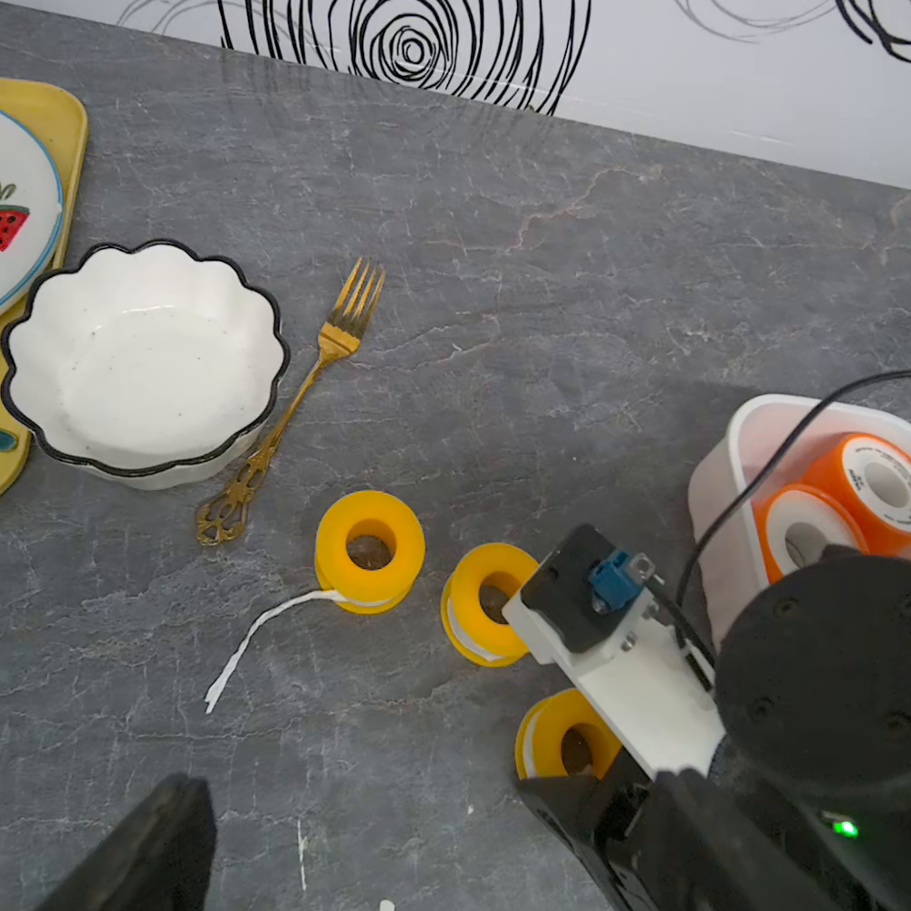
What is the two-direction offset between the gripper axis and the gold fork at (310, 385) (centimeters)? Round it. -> The alignment correction needed for the gold fork at (310, 385) in the end effector's frame is 7 cm to the left and 5 cm down.
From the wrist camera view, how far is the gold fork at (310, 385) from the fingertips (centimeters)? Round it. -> I'd put it at 31 cm.
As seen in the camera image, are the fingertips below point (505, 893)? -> No.
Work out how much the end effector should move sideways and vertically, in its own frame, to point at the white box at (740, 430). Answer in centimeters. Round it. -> The alignment correction needed for the white box at (740, 430) in gripper coordinates is 19 cm to the right and 7 cm down.
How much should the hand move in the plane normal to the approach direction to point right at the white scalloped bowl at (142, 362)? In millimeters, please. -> Move the gripper 168 mm to the left and 30 mm down.
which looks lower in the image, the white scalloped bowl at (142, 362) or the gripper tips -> The gripper tips are lower in the image.
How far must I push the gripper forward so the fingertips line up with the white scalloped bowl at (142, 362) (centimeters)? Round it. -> About 28 cm, forward only.
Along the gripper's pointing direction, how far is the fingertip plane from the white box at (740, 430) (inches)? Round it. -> Something like 11 in.
